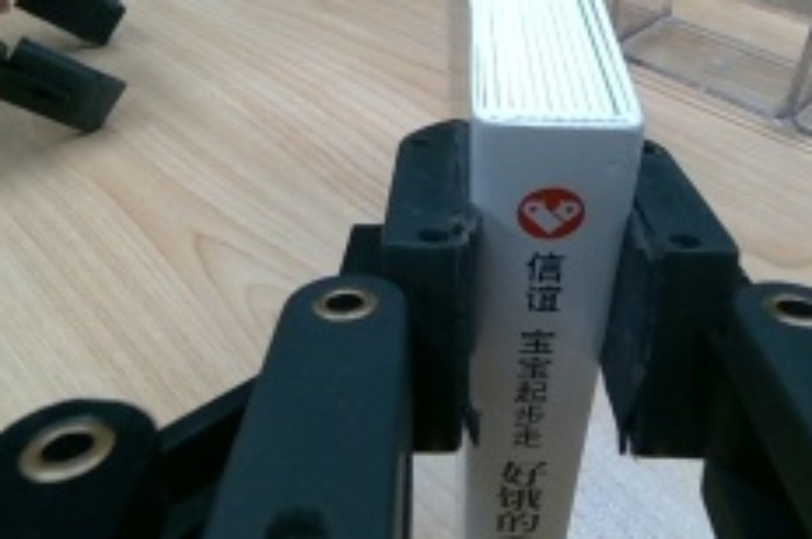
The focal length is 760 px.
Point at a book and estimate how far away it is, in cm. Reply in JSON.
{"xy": [544, 92], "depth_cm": 7.9}
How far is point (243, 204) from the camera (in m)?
0.258
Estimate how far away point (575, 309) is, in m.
0.086
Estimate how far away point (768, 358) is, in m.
0.065
